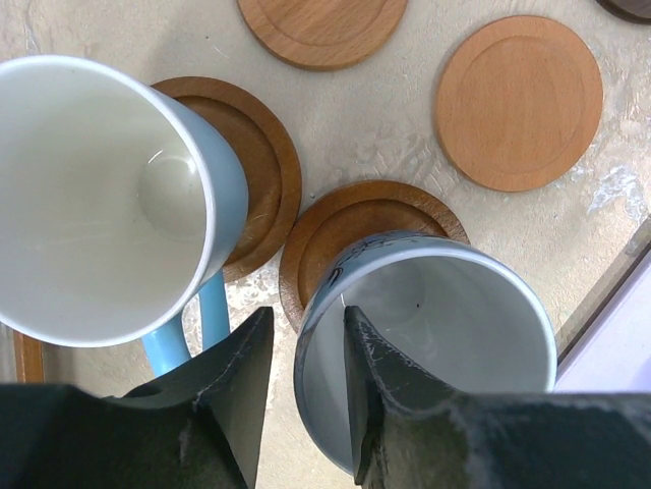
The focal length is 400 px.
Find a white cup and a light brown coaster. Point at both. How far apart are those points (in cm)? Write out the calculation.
White cup: pixel (125, 194), depth ≈ 19.5 cm
Light brown coaster: pixel (519, 102), depth ≈ 20.9 cm
Gap across the image ≈ 20.9 cm
Depth gap = 20.9 − 19.5 = 1.4 cm
Distance = √(gap across the image² + depth gap²) = √(20.9² + 1.4²) = 20.9 cm
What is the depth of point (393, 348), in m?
0.100
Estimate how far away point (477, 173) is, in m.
0.215
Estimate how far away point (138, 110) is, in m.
0.148
